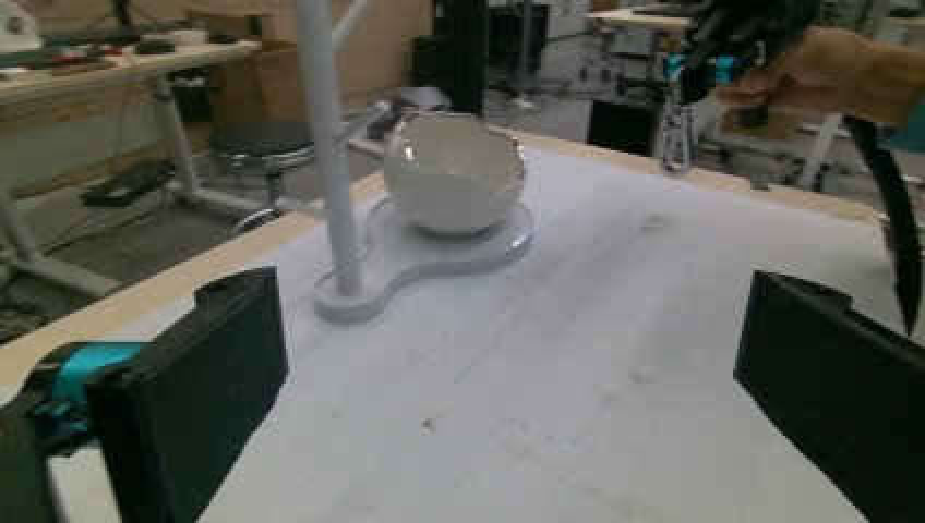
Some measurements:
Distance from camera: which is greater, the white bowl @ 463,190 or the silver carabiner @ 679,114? The white bowl is the more distant one.
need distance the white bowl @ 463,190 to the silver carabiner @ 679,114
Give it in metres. The distance is about 0.172 metres.
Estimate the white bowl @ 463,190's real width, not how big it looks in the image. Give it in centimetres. It's about 13.4 centimetres across.
